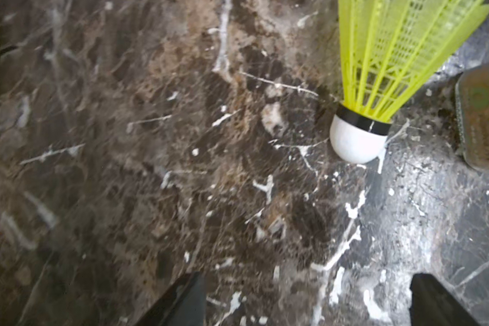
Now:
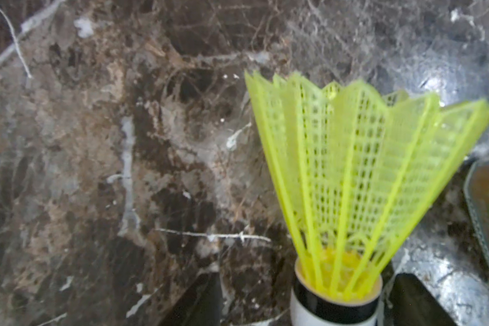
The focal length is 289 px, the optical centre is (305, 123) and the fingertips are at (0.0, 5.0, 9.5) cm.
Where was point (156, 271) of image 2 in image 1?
[236, 100]
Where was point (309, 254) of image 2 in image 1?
[357, 83]
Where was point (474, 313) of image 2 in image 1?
[443, 167]
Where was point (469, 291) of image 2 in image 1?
[442, 154]
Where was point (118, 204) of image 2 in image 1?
[214, 49]
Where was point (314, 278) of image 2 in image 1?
[357, 102]
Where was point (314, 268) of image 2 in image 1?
[359, 92]
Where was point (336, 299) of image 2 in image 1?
[367, 114]
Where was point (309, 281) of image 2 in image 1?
[352, 103]
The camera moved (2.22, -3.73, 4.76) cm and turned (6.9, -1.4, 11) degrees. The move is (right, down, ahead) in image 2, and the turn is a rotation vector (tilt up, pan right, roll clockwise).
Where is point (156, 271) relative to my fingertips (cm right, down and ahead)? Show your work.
In image 1: (236, 100)
Lens distortion: small, but non-square pixels can throw off triangulation
Depth ≈ 10.6 cm
Right of the camera ≈ -5.5 cm
Down from the camera ≈ 5.1 cm
From the fingertips = (right, down, depth) − fingertips = (-5.5, 5.1, 10.6) − (0.0, 5.0, 9.5) = (-5.5, 0.1, 1.1) cm
Would closing now pinch that exact spot? no
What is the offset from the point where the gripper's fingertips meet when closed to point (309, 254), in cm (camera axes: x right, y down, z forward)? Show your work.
In image 1: (357, 83)
Lens distortion: small
Without the rotation = (357, 83) rotated by (-6.9, 1.4, -11) degrees = (358, 108)
Disparity in y = 108 − 254 = -146 px
Pixels from centre = 108 − 123 = -15 px
Depth = (focal length × move down − pixels from centre × move ahead) ÷ disparity = (289 × (-3.73) − (-15) × 4.76) ÷ (-146) = (-1077.97 − (-71.4)) ÷ (-146) = -1006.57 ÷ (-146) = 6.9 cm
Right of the camera = (x − centre x) × depth ÷ focal length = (309 − 305) × 6.9 ÷ 289 = 0.1 cm
Down from the camera = (y − centre y) × depth ÷ focal length = (254 − 123) × 6.9 ÷ 289 = 3.1 cm
From the fingertips = (right, down, depth) − fingertips = (0.1, 3.1, 6.9) − (0.0, 5.0, 9.5) = (0.1, -1.9, -2.6) cm
Would closing now pinch that exact spot? no
